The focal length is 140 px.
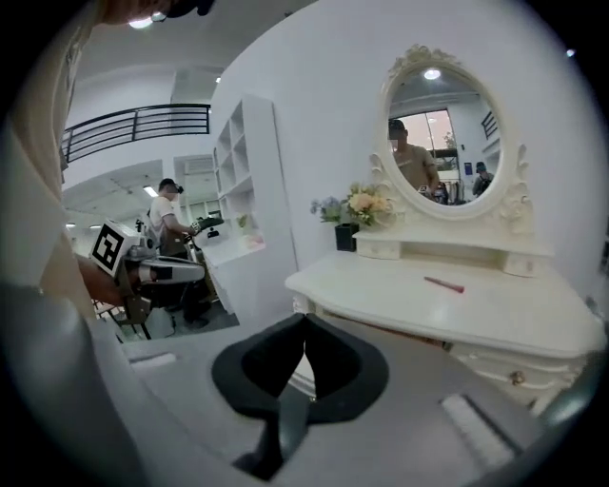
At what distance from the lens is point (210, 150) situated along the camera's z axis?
2.452 m

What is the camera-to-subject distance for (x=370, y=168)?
58.2 centimetres

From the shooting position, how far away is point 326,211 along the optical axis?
2.513 ft

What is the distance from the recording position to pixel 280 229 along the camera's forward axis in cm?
116.7

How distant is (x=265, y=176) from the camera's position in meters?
1.031

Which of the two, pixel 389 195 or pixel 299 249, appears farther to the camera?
pixel 299 249

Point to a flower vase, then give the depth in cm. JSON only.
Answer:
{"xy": [347, 223], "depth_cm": 70.6}

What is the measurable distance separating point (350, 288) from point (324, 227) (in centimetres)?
54.0

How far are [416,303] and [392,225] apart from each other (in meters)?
0.370

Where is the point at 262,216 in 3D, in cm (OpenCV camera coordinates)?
(-32.7, -20.4, 105.9)

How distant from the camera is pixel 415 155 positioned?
440 mm

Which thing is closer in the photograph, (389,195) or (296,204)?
(389,195)

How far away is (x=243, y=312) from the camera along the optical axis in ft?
3.387

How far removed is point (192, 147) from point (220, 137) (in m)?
1.847

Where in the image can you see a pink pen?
(445, 283)

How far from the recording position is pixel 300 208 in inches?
40.27

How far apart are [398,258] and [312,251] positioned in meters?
0.619

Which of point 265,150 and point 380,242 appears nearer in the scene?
point 380,242

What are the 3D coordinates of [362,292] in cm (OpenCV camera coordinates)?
(15.9, 13.8, 37.0)

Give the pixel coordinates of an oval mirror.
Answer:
(443,143)
